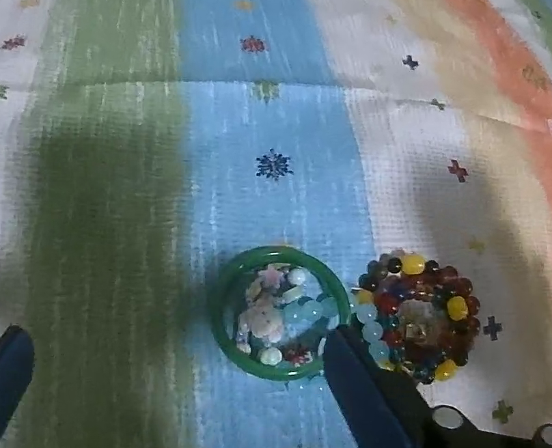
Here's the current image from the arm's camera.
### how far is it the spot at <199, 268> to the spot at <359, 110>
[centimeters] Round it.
17 centimeters.

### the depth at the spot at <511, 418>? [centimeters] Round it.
23 centimeters.

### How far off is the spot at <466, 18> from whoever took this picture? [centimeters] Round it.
41 centimeters.

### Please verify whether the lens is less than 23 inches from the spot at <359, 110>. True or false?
True.

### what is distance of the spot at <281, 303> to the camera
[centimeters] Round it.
23 centimeters.

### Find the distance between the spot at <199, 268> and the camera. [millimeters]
221 millimeters.

